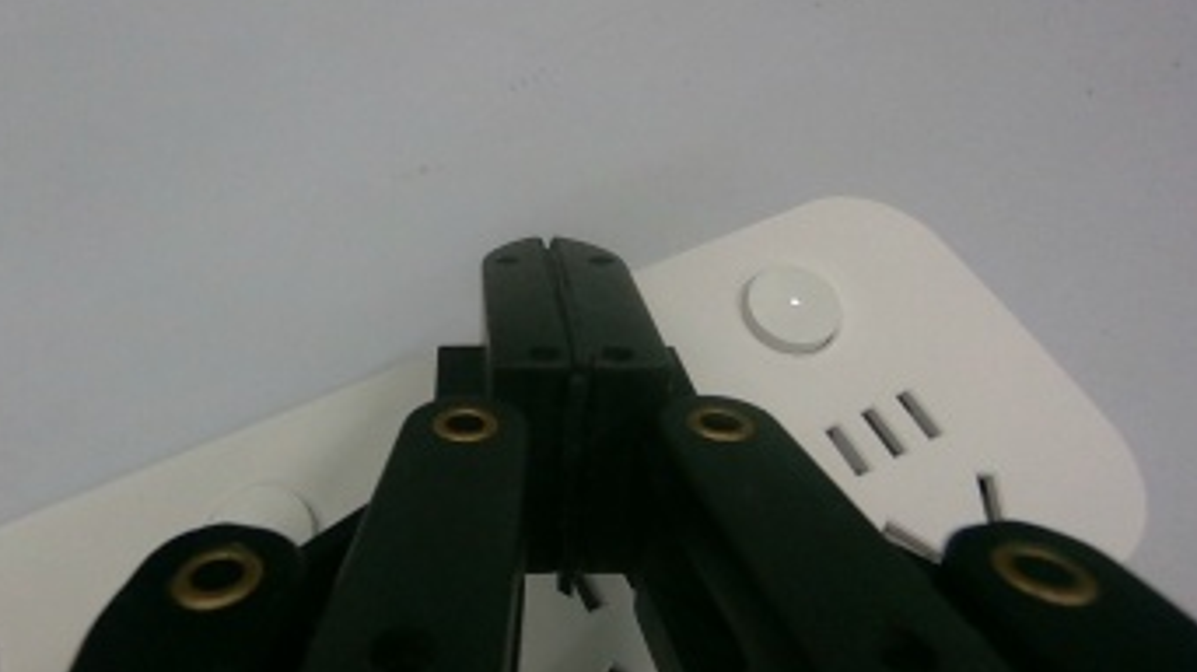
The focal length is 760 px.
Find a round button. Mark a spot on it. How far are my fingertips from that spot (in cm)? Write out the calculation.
Where the fingertips would meet: at (561, 356), depth ~ 11.2 cm
Round button: at (792, 306), depth ~ 11.8 cm
Forward = object depth - fingertip depth = 11.8 - 11.2 = 0.6 cm
Right of the fingertips ~ 3.7 cm
Down from the fingertips ~ -0.8 cm
Straight-line distance = sqrt(forward**2 + right**2 + down**2) = sqrt(0.6**2 + 3.7**2 + (-0.8)**2) = 3.8 cm
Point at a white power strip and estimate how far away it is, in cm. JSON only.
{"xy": [873, 379], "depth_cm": 11.4}
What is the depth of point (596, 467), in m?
0.084
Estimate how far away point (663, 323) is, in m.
0.118
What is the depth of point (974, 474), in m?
0.106
